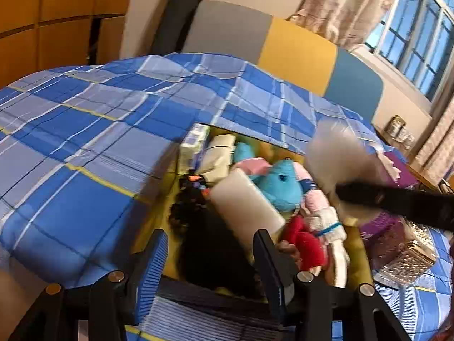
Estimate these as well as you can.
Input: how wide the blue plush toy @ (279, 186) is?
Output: 0.06 meters
